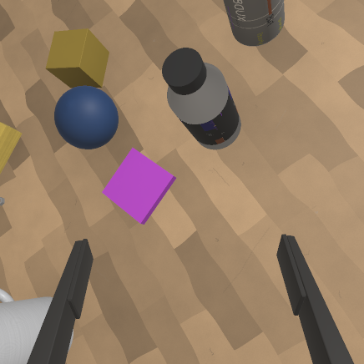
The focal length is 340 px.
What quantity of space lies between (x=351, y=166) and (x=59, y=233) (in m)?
0.307

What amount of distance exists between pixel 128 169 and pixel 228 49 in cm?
16.6

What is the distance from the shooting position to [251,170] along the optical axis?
0.323 metres

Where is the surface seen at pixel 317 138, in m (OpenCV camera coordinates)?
(0.123, -0.039, 0.311)

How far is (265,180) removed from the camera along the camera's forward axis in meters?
0.317

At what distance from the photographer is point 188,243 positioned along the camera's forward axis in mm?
327

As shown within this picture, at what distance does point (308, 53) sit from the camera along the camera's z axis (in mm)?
331

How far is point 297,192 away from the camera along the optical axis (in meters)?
0.306

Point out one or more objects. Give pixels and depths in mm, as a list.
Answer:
- block [78, 58]: 363 mm
- nut [0, 202]: 408 mm
- tile [138, 185]: 348 mm
- bottle [201, 98]: 252 mm
- ball [86, 117]: 326 mm

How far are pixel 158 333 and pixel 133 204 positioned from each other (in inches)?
5.05

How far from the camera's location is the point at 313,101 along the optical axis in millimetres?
319

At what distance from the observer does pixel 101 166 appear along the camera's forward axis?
37.8cm

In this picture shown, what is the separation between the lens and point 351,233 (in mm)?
285

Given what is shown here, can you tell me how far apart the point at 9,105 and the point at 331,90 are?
393 millimetres

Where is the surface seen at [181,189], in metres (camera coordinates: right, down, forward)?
(-0.001, 0.008, 0.341)
